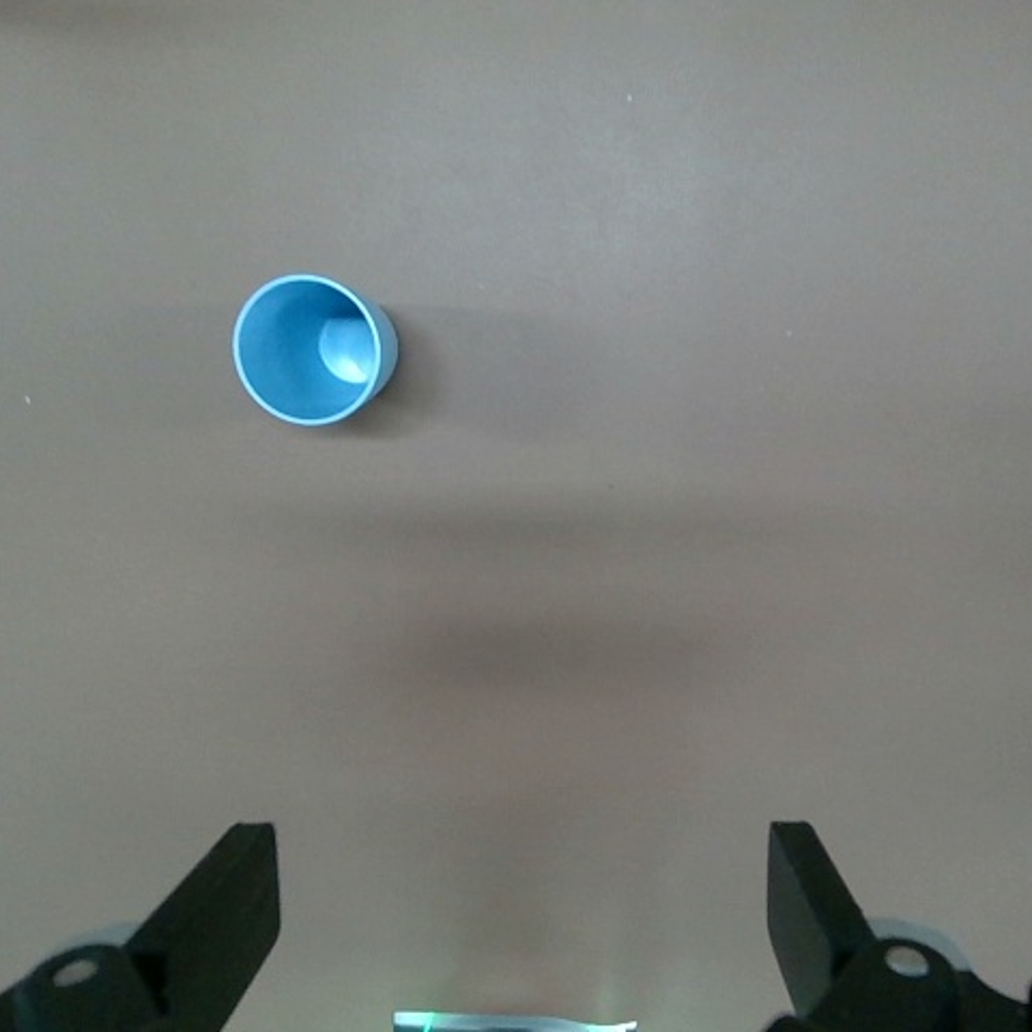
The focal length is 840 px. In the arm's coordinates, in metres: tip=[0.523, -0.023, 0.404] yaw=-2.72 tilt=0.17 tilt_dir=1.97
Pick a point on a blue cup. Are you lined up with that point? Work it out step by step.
Blue cup: pixel (317, 349)
Going straight down, the gripper lands at: (564, 460)
Offset right in the image ≈ -0.159 m
Offset up in the image ≈ 0.077 m
Image right, in the arm's axes = (cos(yaw), sin(yaw)) = (cos(-2.72), sin(-2.72)) = (-0.912, -0.409)
Image up, in the arm's axes = (-sin(yaw), cos(yaw)) = (0.409, -0.912)
Move = offset right · image right + offset up · image up = -0.159 · (-0.912, -0.409) + 0.077 · (0.409, -0.912) = (0.177, -0.005) m
Target = tip + move = (0.523, -0.023) + (0.177, -0.005) = (0.700, -0.028) m
Length of the move = √(0.177² + (-0.005)²) = 0.177 m
Lined up (within 0.02 m)? 0.177 ≥ 0.02, so no
